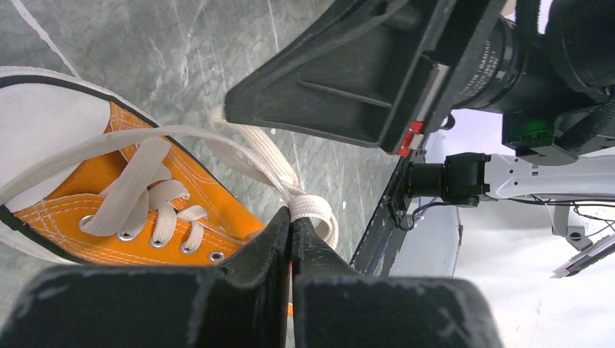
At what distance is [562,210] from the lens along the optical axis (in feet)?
2.714

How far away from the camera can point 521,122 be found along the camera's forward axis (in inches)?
8.57

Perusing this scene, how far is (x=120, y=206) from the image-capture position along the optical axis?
14.3cm

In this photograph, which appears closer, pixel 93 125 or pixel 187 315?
pixel 187 315

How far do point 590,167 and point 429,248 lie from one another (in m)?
0.407

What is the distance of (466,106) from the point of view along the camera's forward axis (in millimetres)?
187

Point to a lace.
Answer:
[254,156]

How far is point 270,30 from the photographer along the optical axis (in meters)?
0.299

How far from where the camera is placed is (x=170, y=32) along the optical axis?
0.714 feet

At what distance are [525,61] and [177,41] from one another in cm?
22.3

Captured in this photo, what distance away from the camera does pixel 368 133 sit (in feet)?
0.548

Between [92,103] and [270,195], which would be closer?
[92,103]

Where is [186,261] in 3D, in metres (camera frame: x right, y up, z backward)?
(-0.069, -0.049, -0.179)

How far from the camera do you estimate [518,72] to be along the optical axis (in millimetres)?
177

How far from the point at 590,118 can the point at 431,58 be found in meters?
0.138

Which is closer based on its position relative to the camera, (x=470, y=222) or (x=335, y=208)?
(x=335, y=208)

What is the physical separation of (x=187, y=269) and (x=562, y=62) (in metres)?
0.208

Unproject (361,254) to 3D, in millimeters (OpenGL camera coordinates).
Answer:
(80, -115, -457)
